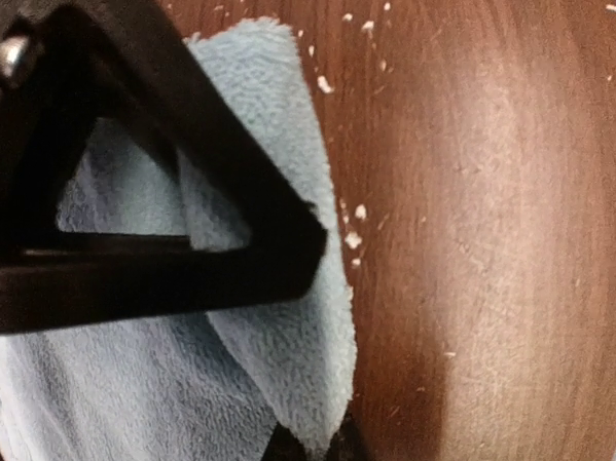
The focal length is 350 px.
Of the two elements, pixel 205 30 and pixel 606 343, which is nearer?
pixel 606 343

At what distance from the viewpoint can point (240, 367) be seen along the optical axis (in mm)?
97

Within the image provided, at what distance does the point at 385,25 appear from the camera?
0.094m

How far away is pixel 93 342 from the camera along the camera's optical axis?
0.376 ft

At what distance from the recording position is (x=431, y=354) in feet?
0.302

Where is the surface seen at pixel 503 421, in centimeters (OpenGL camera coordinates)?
(6.2, -6.0, -8.6)

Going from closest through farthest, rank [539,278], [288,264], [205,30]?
1. [288,264]
2. [539,278]
3. [205,30]

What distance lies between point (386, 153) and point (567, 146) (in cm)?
5.7

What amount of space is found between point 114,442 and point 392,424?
0.117 meters

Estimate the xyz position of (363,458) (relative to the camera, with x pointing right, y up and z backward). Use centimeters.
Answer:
(1.2, -5.0, -6.3)

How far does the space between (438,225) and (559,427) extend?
8.3 centimetres

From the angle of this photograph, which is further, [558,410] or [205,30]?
[205,30]

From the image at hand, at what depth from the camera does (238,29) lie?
0.103 metres

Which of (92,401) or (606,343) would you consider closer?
(606,343)

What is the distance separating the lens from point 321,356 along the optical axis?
87mm

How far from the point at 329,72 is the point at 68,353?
0.494 ft

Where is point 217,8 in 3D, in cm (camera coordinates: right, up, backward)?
(-3.3, 8.2, -10.7)

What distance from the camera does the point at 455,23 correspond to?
0.089 meters

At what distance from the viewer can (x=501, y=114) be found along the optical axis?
8.7 cm

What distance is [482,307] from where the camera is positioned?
0.089 metres

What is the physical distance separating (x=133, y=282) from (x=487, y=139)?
9.4 centimetres

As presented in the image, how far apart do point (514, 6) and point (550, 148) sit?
5.0 cm

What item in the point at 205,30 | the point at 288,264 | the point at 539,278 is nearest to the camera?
the point at 288,264
